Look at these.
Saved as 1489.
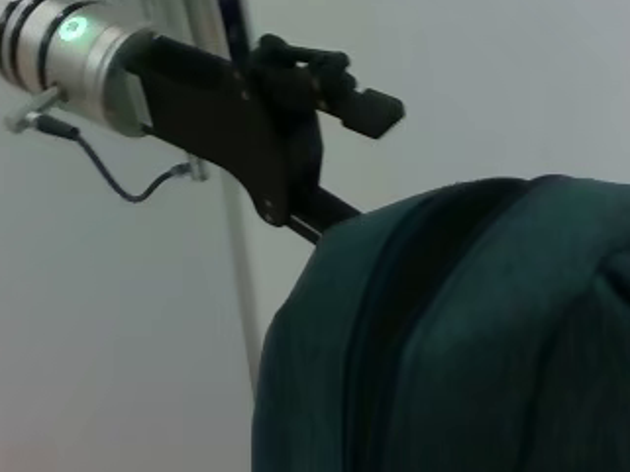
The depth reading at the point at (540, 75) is 0.79 m.
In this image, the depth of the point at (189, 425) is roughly 1.30 m.
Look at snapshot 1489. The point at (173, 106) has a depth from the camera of 0.58 m.
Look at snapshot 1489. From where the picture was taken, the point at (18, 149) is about 1.24 m away.
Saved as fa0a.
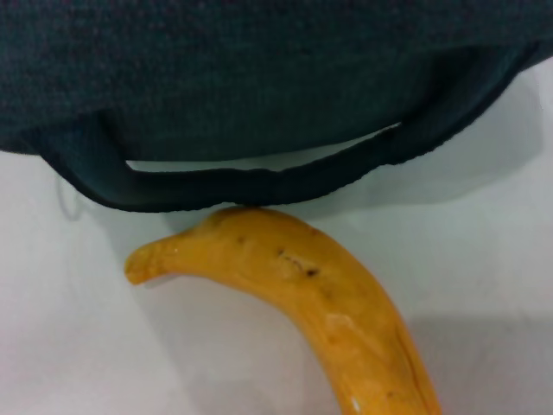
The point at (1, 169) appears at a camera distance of 0.24 m.
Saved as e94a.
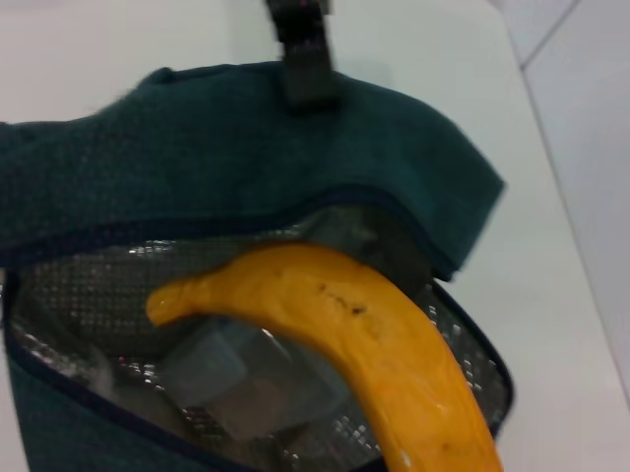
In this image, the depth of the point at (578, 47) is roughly 0.48 m.
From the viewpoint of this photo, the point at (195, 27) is 0.52 m away.
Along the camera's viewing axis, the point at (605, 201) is 0.48 m out.
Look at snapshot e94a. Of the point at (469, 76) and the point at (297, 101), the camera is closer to the point at (297, 101).
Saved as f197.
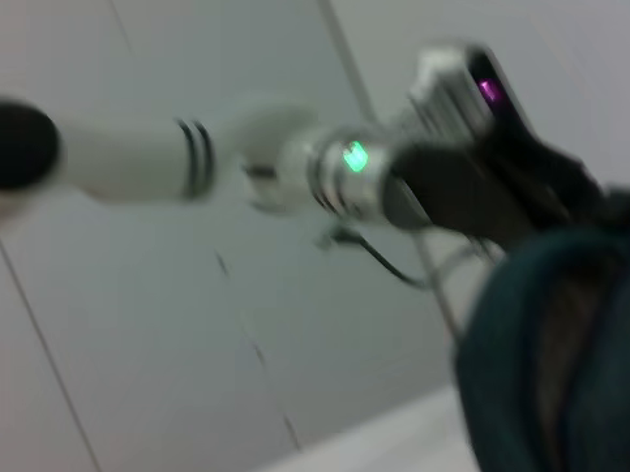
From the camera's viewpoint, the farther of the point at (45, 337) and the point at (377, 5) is the point at (45, 337).
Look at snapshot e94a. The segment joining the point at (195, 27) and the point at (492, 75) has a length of 0.29 m.
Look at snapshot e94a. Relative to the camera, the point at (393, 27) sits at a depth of 0.60 m.
